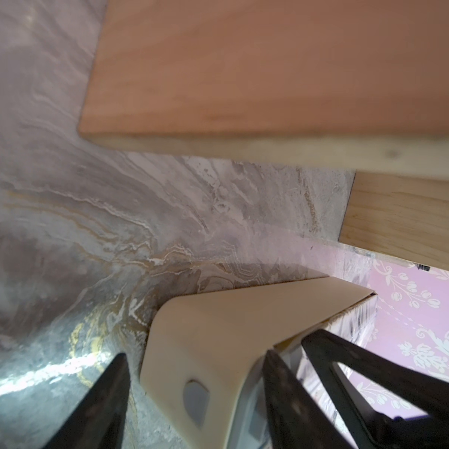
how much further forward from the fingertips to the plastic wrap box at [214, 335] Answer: Around 16 millimeters to go.
